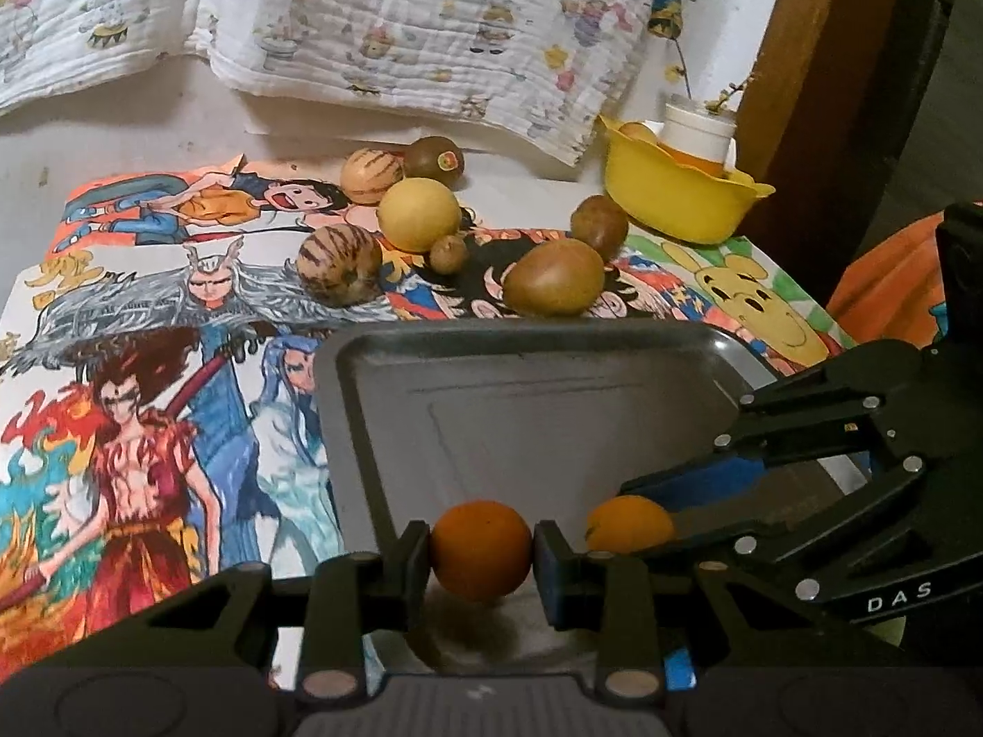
width of the brown fruit near 559,277, in cm? Digits only.
Answer: 6.6
If you stretched a string from the brown fruit near 559,277 straight to the metal tray near 532,415, how long would it be, in cm? Digits only.
Answer: 10.2
